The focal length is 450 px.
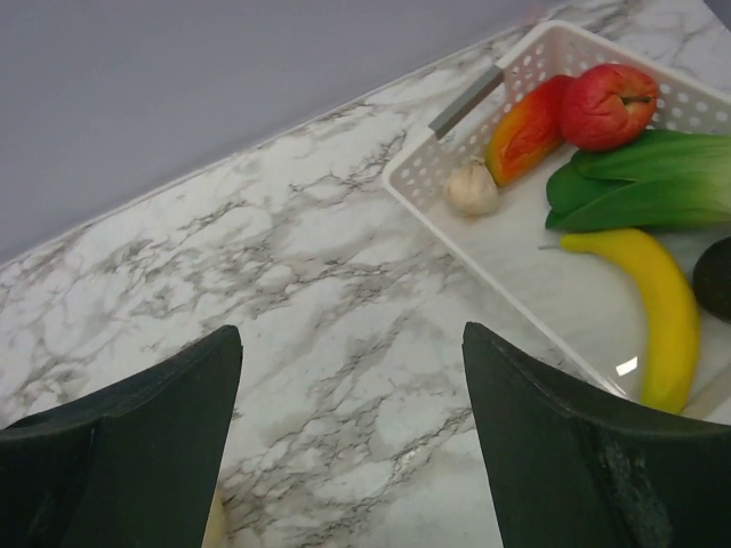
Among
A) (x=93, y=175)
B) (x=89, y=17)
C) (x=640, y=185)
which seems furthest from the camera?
(x=93, y=175)

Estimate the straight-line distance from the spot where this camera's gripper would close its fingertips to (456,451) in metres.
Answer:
0.26

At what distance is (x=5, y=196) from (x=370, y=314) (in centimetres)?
52.0

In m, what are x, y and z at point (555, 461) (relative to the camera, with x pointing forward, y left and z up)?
(0.076, -0.032, -0.032)

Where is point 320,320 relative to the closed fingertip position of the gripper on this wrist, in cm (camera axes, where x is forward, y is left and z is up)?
(30.7, 4.3, -2.5)

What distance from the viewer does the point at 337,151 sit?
0.53m

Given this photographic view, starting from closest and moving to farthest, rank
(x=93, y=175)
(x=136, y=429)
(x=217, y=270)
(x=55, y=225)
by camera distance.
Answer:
(x=136, y=429)
(x=217, y=270)
(x=93, y=175)
(x=55, y=225)

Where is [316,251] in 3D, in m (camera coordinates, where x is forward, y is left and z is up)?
(0.487, 0.056, 0.027)

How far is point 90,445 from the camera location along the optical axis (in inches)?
2.69

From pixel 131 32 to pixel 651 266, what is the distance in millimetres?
507

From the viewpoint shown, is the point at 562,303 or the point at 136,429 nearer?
the point at 136,429

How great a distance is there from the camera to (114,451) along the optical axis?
0.07 m

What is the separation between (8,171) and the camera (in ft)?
1.80

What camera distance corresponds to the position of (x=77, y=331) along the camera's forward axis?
1.889 ft

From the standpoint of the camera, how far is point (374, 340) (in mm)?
427

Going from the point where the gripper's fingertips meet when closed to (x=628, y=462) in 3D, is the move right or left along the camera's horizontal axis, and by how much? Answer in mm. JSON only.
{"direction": "right", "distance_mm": 38}

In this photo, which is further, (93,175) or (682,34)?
(93,175)

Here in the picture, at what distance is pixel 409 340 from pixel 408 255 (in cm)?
8.7

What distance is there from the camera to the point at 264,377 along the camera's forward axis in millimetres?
455

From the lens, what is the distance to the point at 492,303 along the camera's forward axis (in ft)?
1.31

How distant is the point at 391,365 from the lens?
0.41m

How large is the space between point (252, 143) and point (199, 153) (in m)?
0.07

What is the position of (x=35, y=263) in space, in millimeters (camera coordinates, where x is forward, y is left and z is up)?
(659, 494, 20)

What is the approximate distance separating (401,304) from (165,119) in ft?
1.18

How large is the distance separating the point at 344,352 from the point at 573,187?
25.3 cm

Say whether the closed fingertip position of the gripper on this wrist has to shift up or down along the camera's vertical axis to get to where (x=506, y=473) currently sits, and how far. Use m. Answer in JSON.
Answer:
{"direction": "down", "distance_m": 0.026}

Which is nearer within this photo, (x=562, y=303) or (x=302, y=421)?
(x=562, y=303)
